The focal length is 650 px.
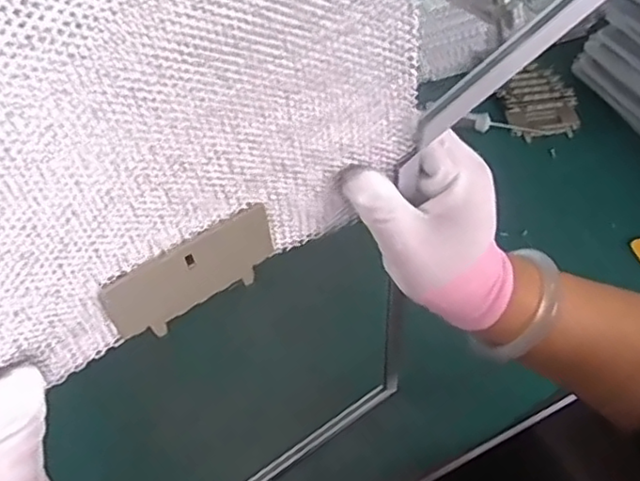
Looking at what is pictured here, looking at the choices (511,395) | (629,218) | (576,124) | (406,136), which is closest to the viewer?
(406,136)

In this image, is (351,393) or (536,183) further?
(536,183)

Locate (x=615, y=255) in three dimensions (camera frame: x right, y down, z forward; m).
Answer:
(0.317, 0.016, 0.673)

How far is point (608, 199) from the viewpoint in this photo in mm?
709

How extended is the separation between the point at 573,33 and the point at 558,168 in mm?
247

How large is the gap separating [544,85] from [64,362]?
2.170 feet

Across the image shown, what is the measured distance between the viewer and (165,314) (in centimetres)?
32.9

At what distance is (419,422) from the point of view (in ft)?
1.901

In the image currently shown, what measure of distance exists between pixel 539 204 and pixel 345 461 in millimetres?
351

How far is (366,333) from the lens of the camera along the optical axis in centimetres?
61.1

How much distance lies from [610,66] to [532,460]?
46.3 centimetres

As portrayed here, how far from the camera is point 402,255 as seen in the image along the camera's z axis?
0.341 meters

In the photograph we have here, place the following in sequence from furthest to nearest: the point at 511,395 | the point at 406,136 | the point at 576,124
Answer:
the point at 576,124, the point at 511,395, the point at 406,136

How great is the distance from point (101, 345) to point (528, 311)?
0.249 m

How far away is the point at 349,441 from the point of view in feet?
1.917

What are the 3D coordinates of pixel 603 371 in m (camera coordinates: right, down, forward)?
(0.193, 0.089, 0.424)

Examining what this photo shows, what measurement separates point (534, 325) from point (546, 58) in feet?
1.832

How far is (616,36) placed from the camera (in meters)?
0.718

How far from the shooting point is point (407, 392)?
0.587 m

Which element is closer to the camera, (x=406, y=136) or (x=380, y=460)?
(x=406, y=136)

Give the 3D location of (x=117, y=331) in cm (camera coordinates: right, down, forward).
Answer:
(-9.6, 4.4, 31.4)

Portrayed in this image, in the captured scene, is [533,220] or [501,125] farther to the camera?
[501,125]

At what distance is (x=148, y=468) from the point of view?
572mm
